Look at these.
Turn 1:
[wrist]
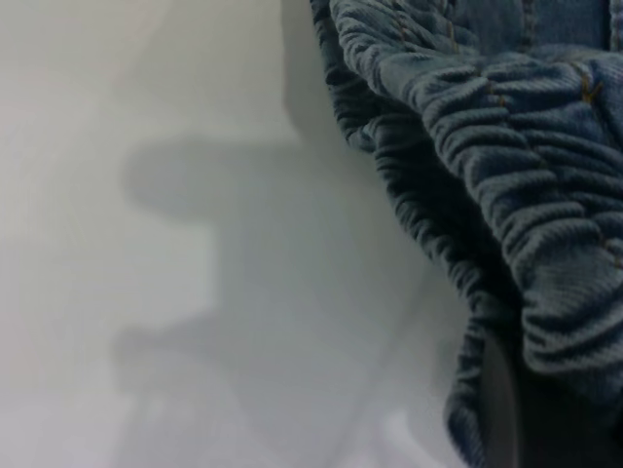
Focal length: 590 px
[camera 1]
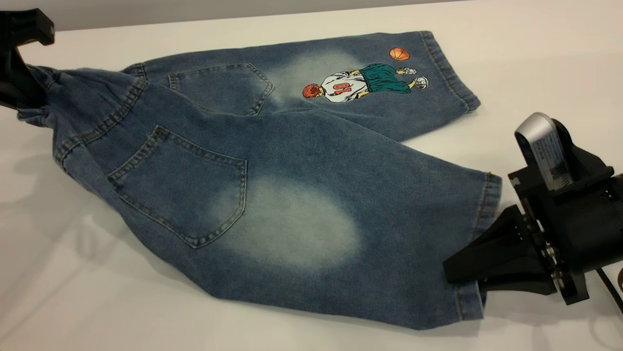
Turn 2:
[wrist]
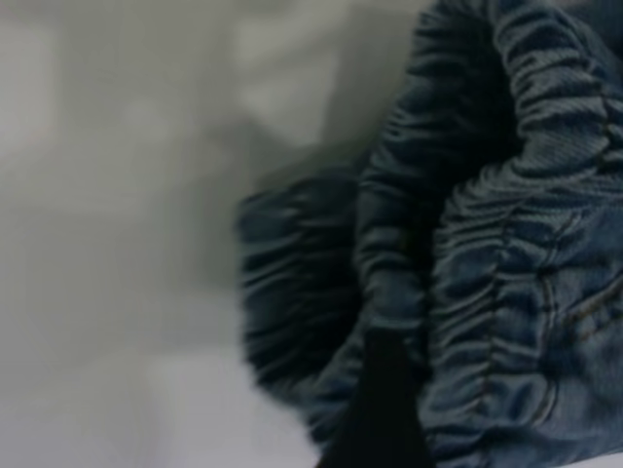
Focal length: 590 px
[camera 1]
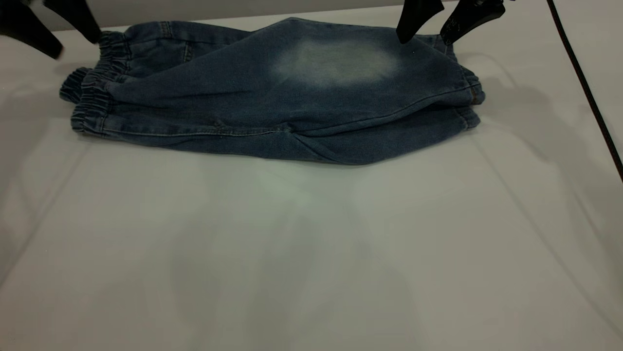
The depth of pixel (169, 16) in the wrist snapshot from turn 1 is 22.5 centimetres.
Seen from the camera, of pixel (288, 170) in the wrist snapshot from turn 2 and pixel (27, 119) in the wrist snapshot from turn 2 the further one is pixel (288, 170) in the wrist snapshot from turn 2.
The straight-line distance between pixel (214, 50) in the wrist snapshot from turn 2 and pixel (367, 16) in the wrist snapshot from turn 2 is 4.7 centimetres.
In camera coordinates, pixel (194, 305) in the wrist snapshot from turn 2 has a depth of 18.1 centimetres.
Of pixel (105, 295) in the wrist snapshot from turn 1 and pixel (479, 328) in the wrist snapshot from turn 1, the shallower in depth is pixel (479, 328) in the wrist snapshot from turn 1.
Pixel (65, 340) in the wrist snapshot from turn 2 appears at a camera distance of 17.1 centimetres.
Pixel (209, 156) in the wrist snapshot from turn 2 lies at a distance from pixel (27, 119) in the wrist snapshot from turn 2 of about 4.7 centimetres.
